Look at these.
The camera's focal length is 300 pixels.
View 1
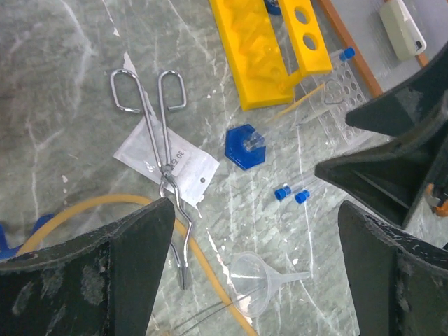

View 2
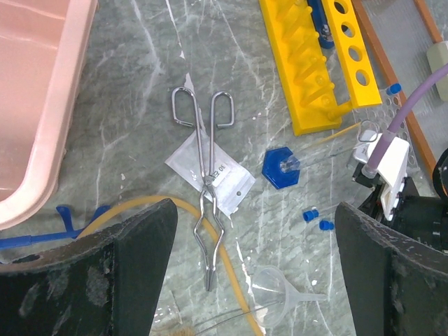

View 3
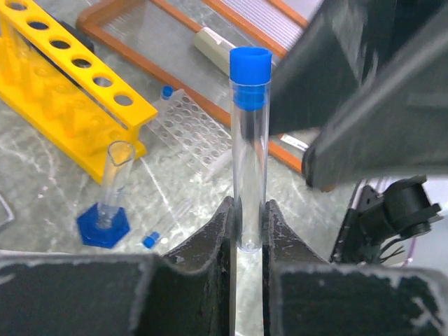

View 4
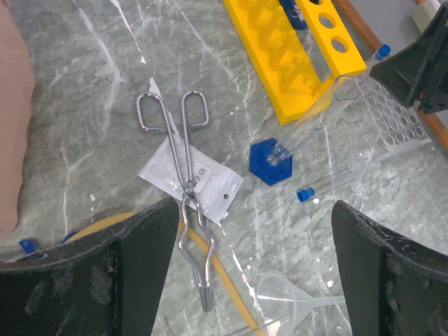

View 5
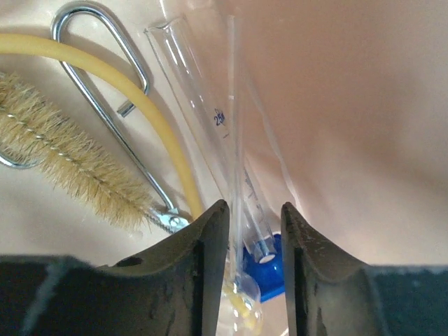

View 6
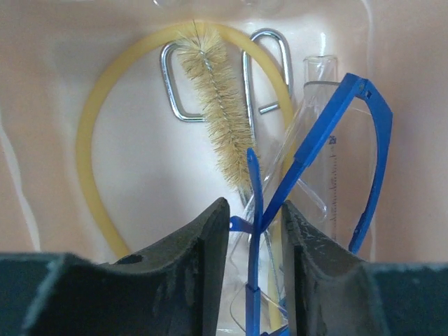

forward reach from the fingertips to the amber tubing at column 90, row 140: 1.7 inches
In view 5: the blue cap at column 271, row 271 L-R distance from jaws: right: 0.4 inches
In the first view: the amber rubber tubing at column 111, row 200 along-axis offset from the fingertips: 2.8 inches
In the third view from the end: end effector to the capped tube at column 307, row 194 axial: 4.7 inches
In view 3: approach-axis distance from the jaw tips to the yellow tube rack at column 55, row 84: 10.0 inches
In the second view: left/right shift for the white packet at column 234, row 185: left: 1.4 inches
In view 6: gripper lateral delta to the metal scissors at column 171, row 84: left: 2.0 inches
